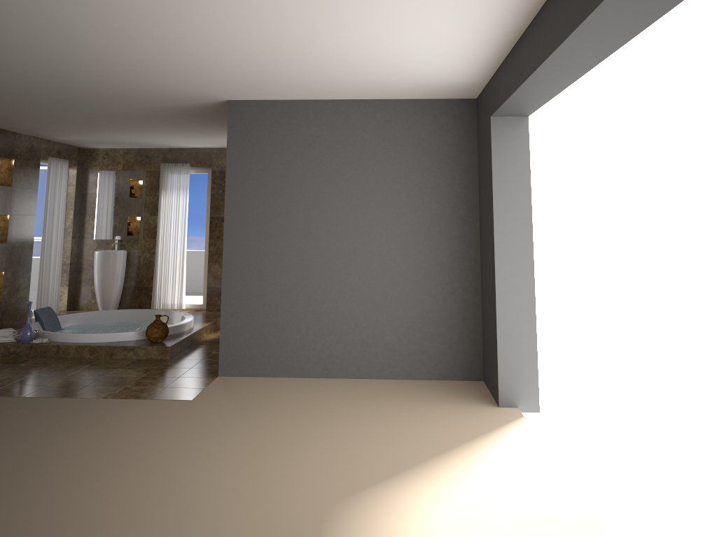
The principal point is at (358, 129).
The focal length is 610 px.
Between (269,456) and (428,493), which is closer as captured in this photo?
(428,493)

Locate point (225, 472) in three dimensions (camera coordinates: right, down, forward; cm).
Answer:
(-73, 189, 333)

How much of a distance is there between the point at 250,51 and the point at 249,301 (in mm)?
2501

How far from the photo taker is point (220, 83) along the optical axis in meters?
5.04

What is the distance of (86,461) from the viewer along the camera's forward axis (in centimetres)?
346

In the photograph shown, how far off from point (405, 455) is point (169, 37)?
2.91 m

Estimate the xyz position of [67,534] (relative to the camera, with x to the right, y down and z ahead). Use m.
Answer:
(-1.28, 1.79, 2.67)

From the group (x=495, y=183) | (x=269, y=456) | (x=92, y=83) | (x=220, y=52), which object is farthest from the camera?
(x=92, y=83)

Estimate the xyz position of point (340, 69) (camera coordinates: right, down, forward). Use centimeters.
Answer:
(-13, -45, 456)

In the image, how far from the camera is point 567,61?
315 cm

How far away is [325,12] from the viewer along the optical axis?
3.31 metres

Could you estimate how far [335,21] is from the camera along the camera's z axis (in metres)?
3.45

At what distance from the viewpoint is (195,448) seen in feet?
12.0

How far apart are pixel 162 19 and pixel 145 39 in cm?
44

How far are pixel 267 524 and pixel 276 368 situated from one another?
2628 mm

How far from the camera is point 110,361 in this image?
5.92m

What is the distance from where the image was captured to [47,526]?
2.73m

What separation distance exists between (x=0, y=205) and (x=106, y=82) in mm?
3722

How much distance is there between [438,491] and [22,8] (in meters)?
3.36

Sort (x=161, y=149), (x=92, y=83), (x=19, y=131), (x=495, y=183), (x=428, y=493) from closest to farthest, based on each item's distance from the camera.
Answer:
1. (x=428, y=493)
2. (x=495, y=183)
3. (x=92, y=83)
4. (x=19, y=131)
5. (x=161, y=149)

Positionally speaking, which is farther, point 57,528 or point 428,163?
point 428,163

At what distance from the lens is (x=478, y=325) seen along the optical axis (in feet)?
17.4

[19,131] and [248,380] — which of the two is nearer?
[248,380]
